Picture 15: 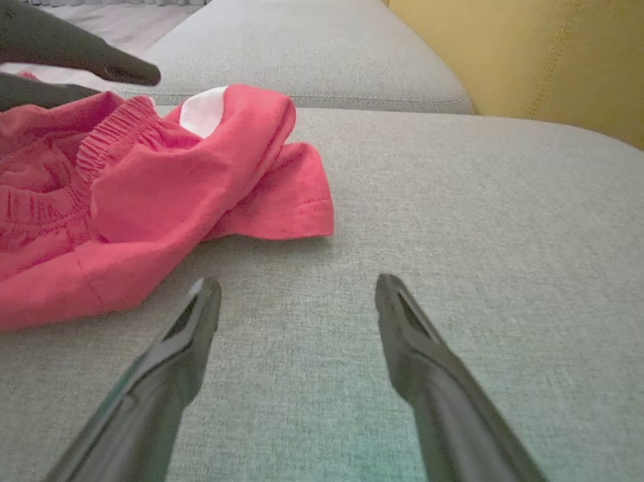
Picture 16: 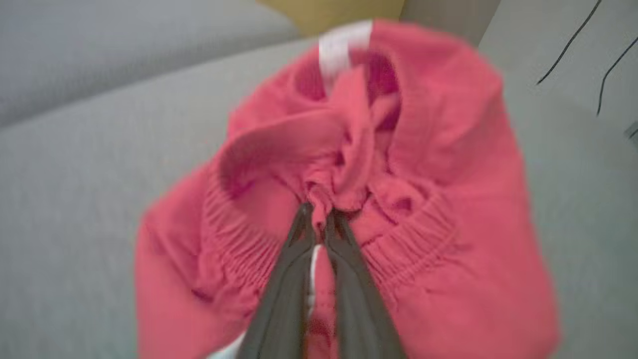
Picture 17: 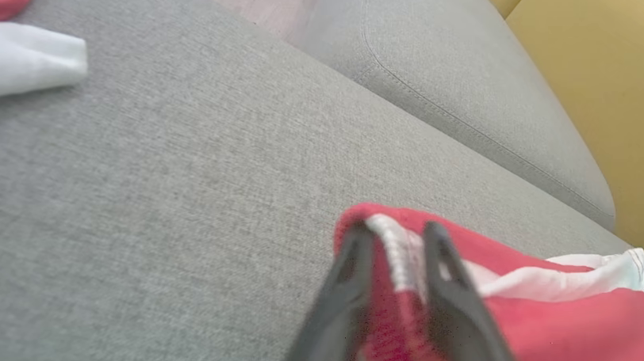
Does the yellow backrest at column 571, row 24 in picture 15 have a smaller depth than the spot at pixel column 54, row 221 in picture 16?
no
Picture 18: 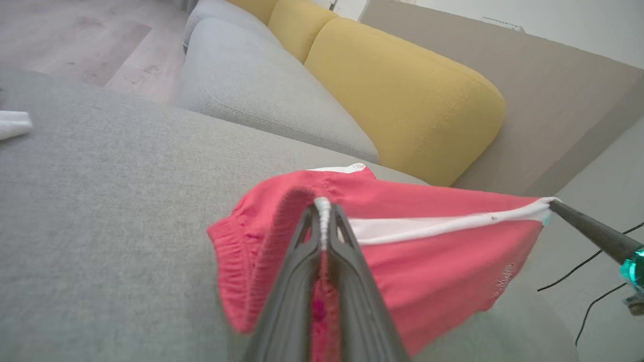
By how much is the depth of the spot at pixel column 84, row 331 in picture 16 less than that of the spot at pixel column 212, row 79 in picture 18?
48.1 cm
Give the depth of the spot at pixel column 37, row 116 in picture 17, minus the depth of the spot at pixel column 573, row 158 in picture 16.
-9.2 cm
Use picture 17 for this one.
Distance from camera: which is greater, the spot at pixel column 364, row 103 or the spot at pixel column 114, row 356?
the spot at pixel column 364, row 103
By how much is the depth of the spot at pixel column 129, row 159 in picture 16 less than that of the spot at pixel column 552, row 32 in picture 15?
35.1 cm
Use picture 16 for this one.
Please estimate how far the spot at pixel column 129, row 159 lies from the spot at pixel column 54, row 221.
4.8 cm
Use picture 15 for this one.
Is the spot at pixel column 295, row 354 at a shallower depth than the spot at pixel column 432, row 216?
yes
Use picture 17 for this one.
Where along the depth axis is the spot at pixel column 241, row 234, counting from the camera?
14.2 cm
